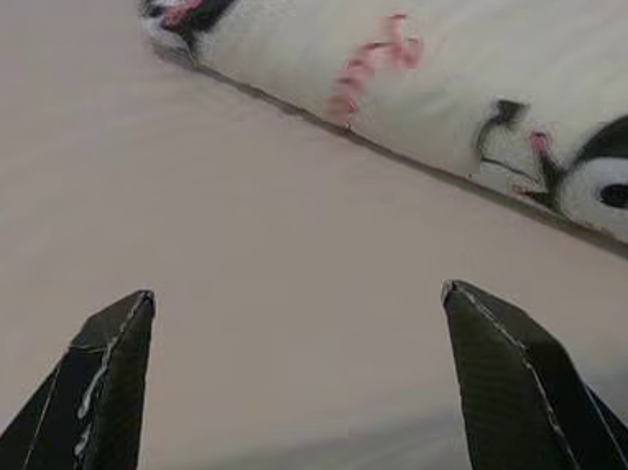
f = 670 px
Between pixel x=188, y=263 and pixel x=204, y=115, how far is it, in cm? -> 14.5 cm
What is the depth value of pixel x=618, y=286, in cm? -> 41.8 cm
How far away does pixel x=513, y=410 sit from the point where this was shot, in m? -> 0.091 m
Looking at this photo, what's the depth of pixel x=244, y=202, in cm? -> 48.1 cm
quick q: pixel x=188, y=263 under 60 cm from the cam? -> yes
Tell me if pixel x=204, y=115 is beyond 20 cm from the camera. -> yes
